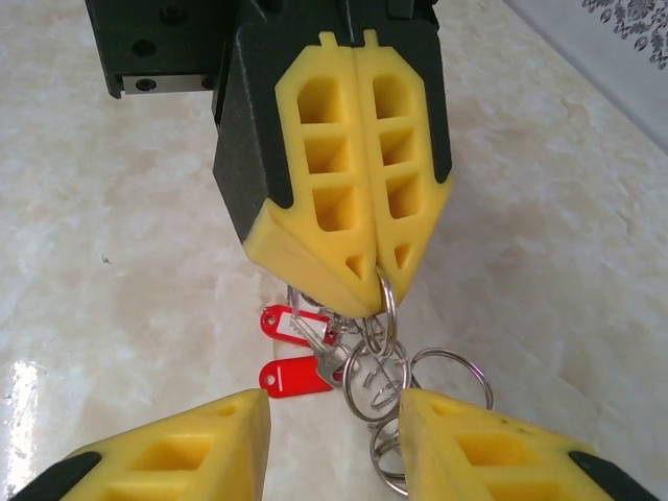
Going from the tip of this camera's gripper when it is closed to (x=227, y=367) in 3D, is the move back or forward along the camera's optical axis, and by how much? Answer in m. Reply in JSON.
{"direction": "forward", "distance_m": 0.150}

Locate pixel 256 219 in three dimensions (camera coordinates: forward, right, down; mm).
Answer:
(95, -18, -8)

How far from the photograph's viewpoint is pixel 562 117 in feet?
1.42

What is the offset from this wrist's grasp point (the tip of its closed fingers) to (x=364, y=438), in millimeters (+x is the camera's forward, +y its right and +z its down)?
(138, 17, 69)

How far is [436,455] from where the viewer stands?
6.5 centimetres

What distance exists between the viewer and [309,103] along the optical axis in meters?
0.09

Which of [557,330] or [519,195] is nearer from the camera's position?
[557,330]

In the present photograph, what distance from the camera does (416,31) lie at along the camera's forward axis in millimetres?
99

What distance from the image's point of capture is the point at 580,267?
1.052 feet

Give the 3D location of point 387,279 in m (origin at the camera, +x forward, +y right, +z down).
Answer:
(0.098, 0.013, 0.006)

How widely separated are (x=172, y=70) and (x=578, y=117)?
454 mm

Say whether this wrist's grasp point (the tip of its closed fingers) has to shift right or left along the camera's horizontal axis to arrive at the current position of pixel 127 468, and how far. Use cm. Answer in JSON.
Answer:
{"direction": "left", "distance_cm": 3.2}

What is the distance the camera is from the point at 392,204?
111 mm

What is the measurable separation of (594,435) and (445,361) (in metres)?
0.10

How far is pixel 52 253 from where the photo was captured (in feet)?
0.89

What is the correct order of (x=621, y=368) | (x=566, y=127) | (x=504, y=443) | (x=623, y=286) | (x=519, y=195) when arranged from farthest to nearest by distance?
(x=566, y=127) → (x=519, y=195) → (x=623, y=286) → (x=621, y=368) → (x=504, y=443)

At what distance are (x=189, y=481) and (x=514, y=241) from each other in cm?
31.8

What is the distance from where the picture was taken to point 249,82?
82 mm

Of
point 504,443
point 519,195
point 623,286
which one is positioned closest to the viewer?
point 504,443

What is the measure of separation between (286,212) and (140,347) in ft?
0.65

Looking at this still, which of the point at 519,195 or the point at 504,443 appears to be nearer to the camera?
the point at 504,443

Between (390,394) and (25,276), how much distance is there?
0.24 m

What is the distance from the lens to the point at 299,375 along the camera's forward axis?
0.791 ft

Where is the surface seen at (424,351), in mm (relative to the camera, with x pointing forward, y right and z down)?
(264, 58, 62)

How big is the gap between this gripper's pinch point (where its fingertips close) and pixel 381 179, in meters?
0.05

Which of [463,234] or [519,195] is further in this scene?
[519,195]

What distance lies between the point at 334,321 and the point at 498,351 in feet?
0.36
